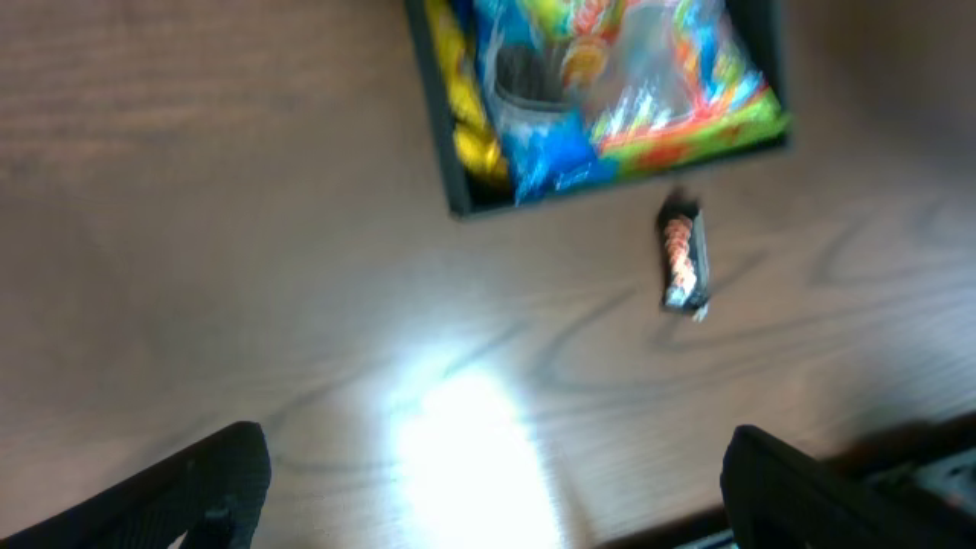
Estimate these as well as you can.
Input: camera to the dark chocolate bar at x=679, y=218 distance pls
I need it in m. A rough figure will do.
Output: Roughly 0.34 m from the viewpoint.
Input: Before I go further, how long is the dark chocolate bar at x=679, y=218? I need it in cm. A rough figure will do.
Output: Maybe 9 cm.
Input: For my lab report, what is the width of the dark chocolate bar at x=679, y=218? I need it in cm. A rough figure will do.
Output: Best guess: 3 cm.
